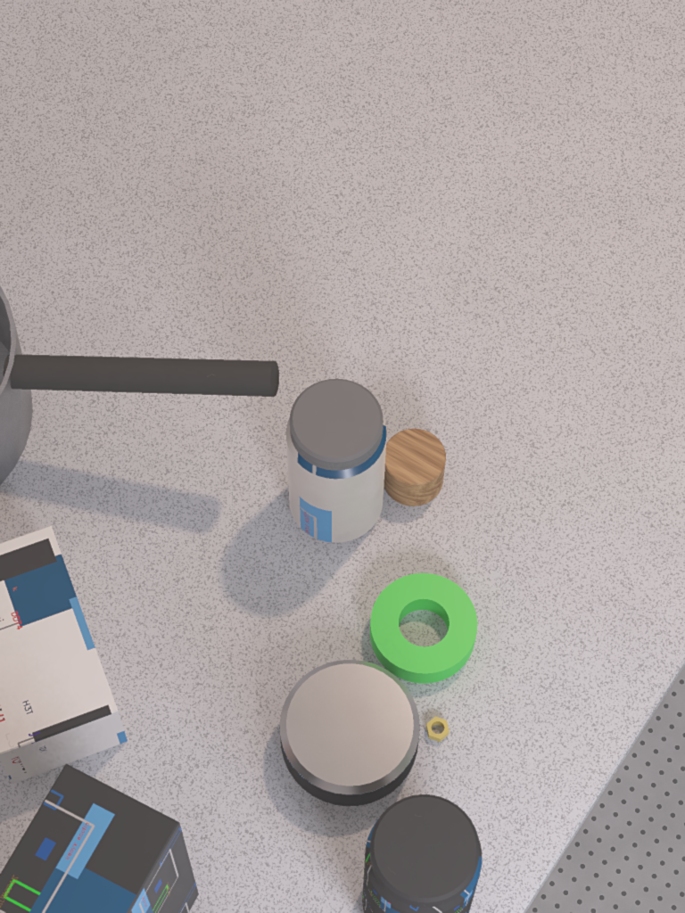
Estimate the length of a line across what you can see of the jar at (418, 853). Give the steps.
Real size ≈ 6.5 cm
Edge pixels: (365, 853), (482, 853)
Apparent size = 482 - 365 = 117 px
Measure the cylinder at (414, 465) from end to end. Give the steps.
Real size ≈ 5.0 cm
Edge pixels: (412, 506), (417, 429)
Apparent size = sqrt((417 - 412)^2 + (506 - 429)^2) = 77 px
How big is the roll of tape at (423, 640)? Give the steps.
Real size ≈ 7.0 cm
Edge pixels: (423, 573), (423, 683)
Apparent size = 683 - 573 = 110 px
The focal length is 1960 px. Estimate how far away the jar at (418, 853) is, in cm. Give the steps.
Depth = focal length * real size / apparent size = 1960 * 6.5 / 117 = 108.9 cm
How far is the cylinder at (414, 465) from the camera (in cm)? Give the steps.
Depth = focal length * real size / apparent size = 1960 * 5.0 / 77 = 127.3 cm
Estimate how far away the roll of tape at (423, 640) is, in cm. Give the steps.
Depth = focal length * real size / apparent size = 1960 * 7.0 / 110 = 124.7 cm
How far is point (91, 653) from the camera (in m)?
1.176
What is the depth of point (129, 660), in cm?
123.9
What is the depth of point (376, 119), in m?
1.418
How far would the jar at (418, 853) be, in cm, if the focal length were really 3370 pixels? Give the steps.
Depth = focal length * real size / apparent size = 3370 * 6.5 / 117 = 187.2 cm
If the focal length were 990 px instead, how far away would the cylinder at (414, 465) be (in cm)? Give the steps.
Depth = focal length * real size / apparent size = 990 * 5.0 / 77 = 64.3 cm
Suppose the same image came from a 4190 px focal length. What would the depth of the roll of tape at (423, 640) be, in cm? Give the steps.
Depth = focal length * real size / apparent size = 4190 * 7.0 / 110 = 266.6 cm
